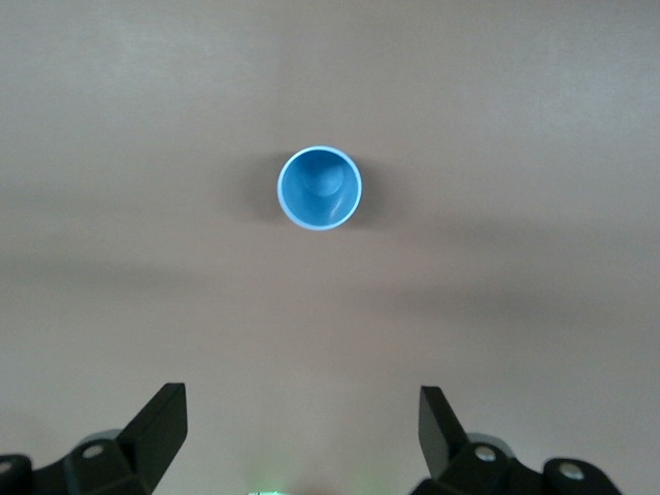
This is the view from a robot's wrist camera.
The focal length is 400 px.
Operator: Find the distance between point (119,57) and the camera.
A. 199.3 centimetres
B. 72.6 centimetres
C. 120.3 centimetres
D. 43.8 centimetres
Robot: D
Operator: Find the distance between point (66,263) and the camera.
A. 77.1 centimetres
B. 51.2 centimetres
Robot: B
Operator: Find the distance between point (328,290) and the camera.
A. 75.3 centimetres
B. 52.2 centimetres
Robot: B
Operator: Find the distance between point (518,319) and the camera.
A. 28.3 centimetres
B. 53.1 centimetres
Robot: B
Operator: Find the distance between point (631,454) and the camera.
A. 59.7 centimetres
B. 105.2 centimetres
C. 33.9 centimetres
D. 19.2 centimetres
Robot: A
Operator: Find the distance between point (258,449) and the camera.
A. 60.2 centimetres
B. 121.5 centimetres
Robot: A
